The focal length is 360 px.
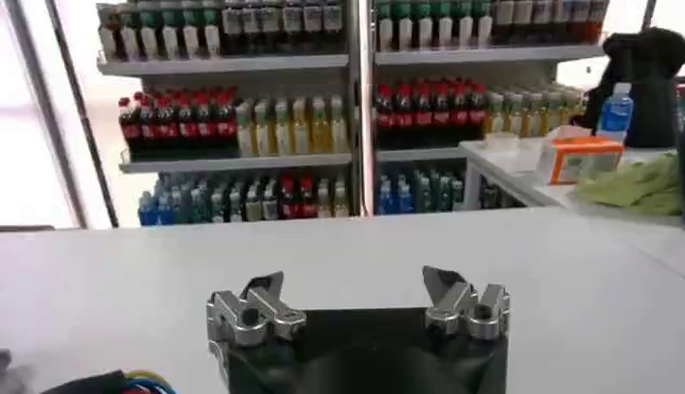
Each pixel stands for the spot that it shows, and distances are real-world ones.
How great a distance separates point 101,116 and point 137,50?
2.793 ft

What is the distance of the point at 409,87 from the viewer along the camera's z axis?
1364mm

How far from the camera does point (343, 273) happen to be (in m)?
0.496

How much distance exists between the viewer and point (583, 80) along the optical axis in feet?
4.898

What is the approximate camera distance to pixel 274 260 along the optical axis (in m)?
0.534

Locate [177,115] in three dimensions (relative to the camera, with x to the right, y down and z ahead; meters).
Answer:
(-0.637, -0.332, 1.323)

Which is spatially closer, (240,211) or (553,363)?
(553,363)

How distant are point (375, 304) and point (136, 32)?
1.331m

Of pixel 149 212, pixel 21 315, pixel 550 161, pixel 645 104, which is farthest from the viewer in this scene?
pixel 149 212

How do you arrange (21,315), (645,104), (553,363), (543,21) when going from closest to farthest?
1. (553,363)
2. (21,315)
3. (645,104)
4. (543,21)

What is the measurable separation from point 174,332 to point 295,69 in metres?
1.422

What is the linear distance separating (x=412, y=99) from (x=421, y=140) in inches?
6.50

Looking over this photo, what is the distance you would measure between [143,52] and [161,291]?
1150 millimetres

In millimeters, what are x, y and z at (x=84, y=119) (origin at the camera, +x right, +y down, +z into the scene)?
(-900, -288, 1200)

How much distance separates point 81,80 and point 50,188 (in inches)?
26.80

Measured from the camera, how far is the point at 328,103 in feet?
4.495

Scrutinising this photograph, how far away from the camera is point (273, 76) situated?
5.261 ft

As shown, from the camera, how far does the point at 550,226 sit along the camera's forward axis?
61.0 centimetres

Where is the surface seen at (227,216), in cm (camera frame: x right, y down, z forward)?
(-49.4, 5.4, 146.7)

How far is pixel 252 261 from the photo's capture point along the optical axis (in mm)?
532

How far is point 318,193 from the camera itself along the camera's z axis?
4.712 ft

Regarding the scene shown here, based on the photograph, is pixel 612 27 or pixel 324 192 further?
pixel 612 27

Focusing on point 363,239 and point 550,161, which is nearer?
point 363,239
